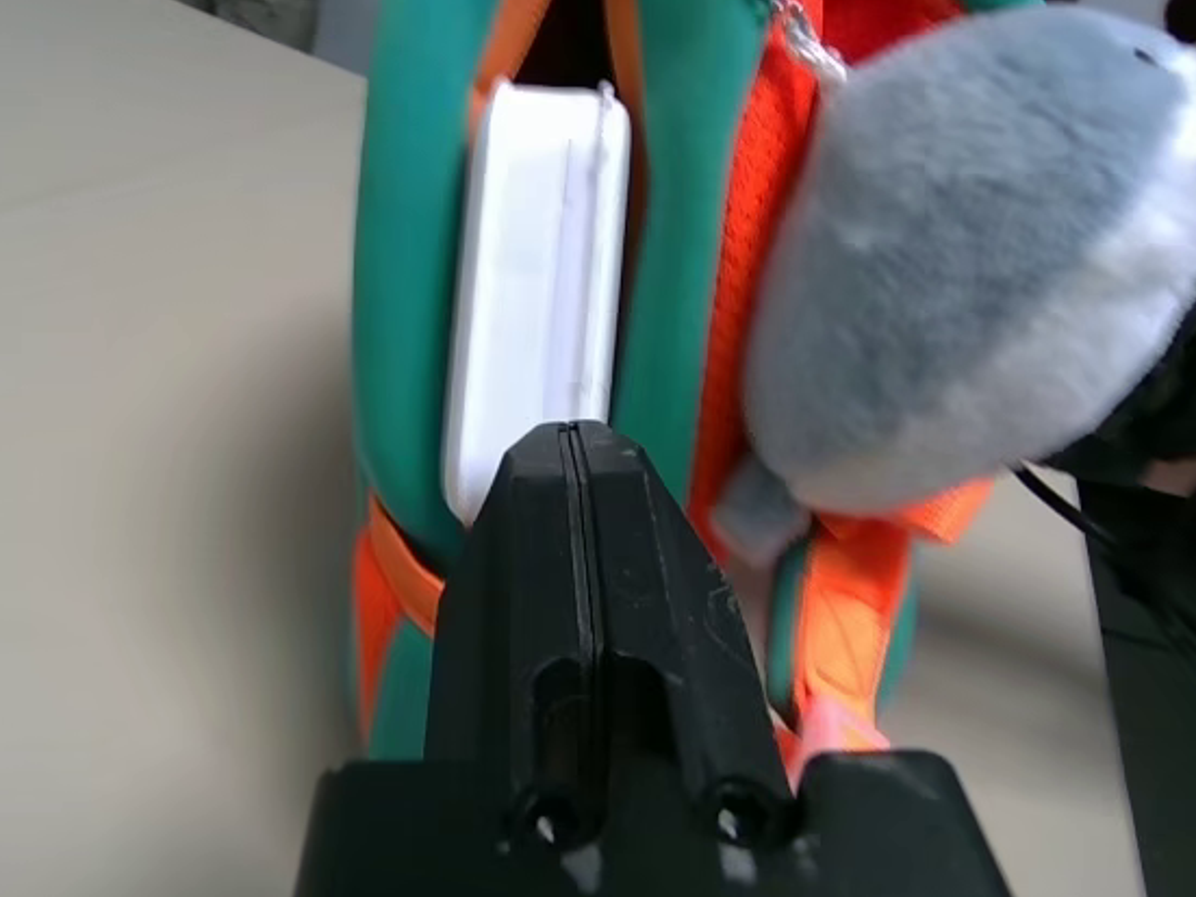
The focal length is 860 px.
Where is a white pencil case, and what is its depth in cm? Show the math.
Location: (543, 287)
Edge pixels: (456, 296), (618, 311)
Size in the image = √((618 - 456)² + (311 - 296)²) = 163 px
Physical size ≈ 3.0 cm
Distance from the camera = focal length · physical size / size in the image = 860 · 3.0 / 163 = 15.8 cm
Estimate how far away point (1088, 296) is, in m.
0.13
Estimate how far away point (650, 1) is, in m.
0.15
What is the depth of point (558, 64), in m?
0.18
